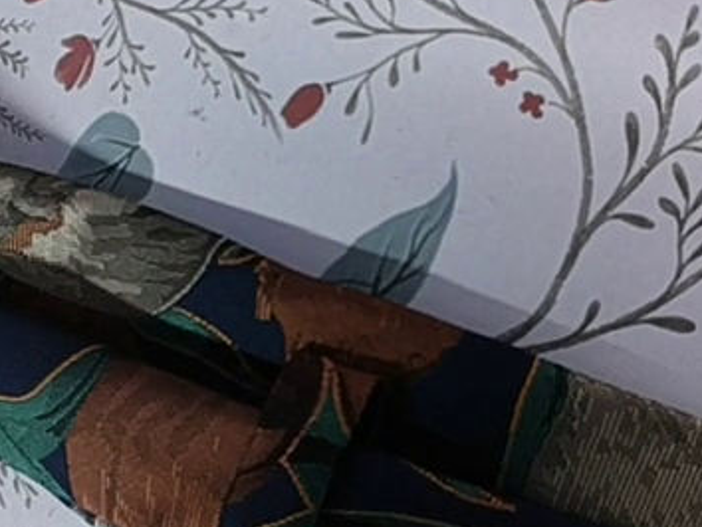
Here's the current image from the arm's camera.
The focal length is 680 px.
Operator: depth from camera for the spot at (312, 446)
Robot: 9.7 centimeters.
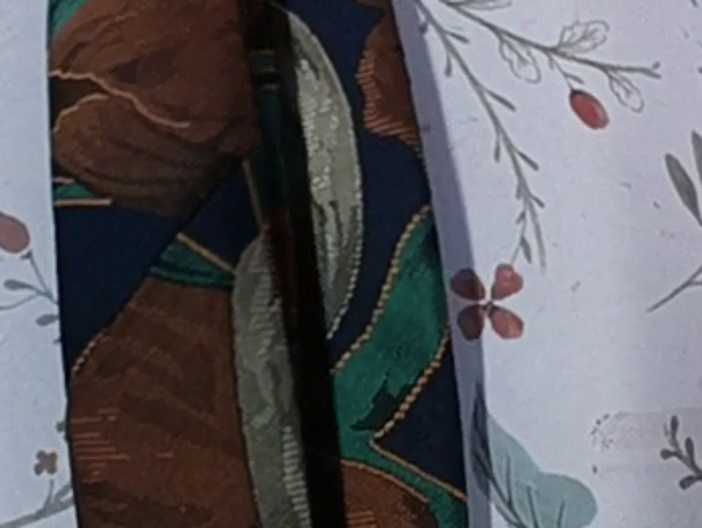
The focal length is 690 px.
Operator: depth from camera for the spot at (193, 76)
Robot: 8.7 centimeters.
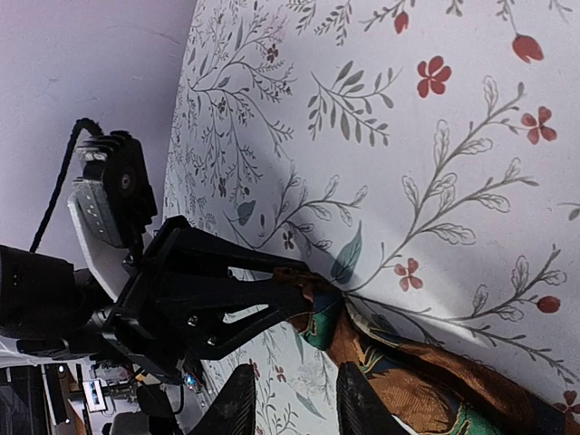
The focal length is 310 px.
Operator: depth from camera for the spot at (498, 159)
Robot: 8.5 centimeters.
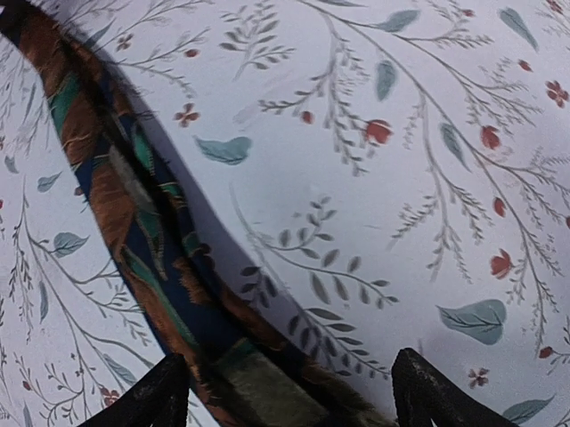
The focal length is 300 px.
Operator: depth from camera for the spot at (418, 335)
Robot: 10.6 centimeters.
